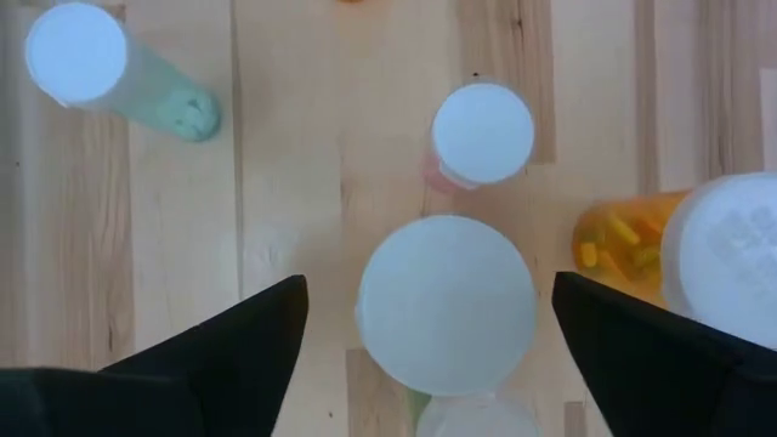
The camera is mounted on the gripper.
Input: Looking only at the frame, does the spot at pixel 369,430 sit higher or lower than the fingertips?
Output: Lower
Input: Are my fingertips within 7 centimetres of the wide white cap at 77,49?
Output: No
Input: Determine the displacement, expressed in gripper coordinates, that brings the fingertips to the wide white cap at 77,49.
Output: 9.1 centimetres left, 6.3 centimetres up and 1.2 centimetres forward
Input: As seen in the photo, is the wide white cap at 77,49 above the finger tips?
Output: Yes
